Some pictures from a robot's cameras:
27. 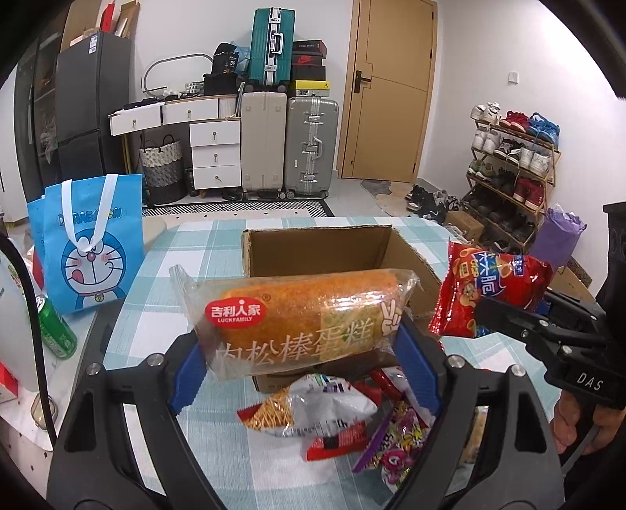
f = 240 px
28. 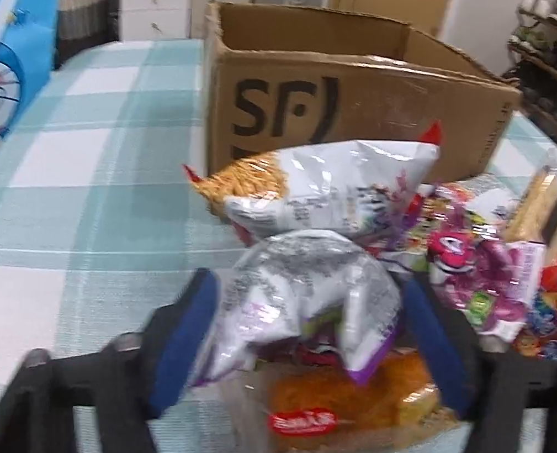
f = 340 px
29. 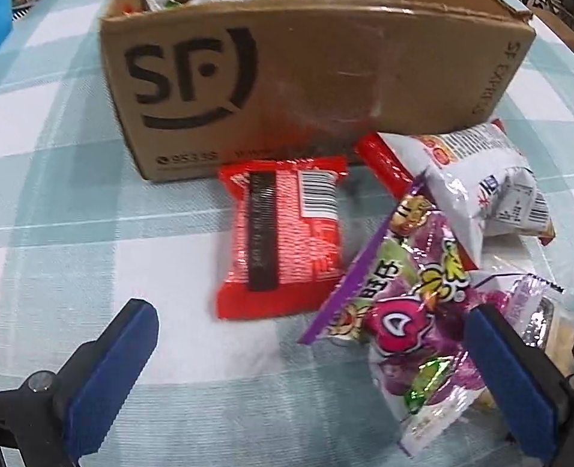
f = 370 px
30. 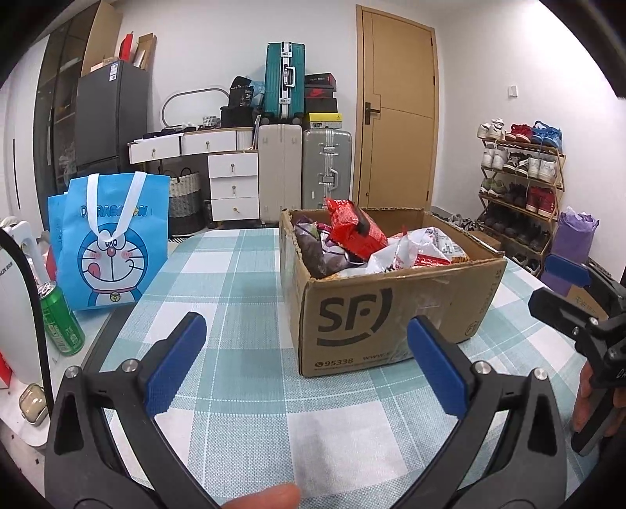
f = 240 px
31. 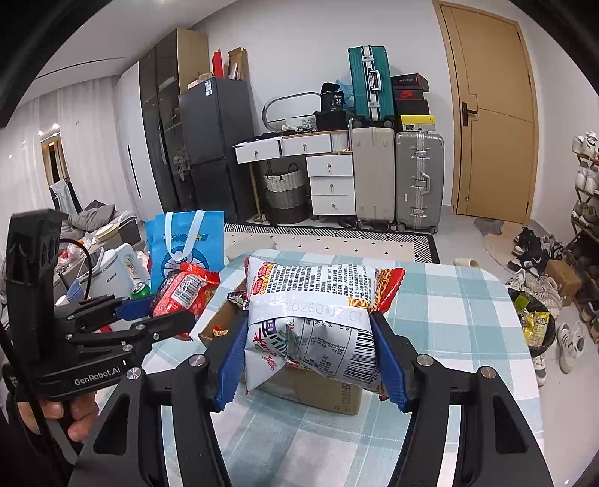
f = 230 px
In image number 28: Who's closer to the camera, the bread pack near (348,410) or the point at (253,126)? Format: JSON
{"estimate": "bread pack near (348,410)"}
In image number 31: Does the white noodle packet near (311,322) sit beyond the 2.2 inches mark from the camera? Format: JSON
{"estimate": true}
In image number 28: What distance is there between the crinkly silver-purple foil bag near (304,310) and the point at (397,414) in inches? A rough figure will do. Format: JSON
{"estimate_in": 2}
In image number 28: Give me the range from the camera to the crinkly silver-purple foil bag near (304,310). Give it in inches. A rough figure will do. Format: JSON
{"estimate_in": 4}
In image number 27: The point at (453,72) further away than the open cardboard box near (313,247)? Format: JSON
{"estimate": true}
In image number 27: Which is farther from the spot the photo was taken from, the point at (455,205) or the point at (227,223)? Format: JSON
{"estimate": "point at (455,205)"}
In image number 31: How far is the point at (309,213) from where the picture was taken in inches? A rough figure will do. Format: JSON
{"estimate_in": 85}
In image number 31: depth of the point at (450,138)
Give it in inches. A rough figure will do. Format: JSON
{"estimate_in": 65}
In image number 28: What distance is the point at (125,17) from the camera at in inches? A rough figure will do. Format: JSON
{"estimate_in": 55}
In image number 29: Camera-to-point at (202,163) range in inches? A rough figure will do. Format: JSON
{"estimate_in": 8}
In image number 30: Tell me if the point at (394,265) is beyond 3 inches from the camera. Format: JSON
{"estimate": true}
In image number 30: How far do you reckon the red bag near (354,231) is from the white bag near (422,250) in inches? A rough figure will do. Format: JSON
{"estimate_in": 3}
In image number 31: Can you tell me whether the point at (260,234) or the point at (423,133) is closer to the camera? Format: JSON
{"estimate": "point at (423,133)"}
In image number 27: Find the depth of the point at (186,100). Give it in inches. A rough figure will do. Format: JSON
{"estimate_in": 52}
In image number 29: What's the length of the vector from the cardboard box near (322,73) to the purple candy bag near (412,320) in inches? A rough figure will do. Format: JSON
{"estimate_in": 4}
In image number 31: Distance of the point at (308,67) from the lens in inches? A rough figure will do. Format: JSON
{"estimate_in": 67}
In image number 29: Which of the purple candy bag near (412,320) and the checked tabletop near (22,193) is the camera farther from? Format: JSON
{"estimate": "checked tabletop"}
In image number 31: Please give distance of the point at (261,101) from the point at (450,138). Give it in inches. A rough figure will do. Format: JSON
{"estimate_in": 79}
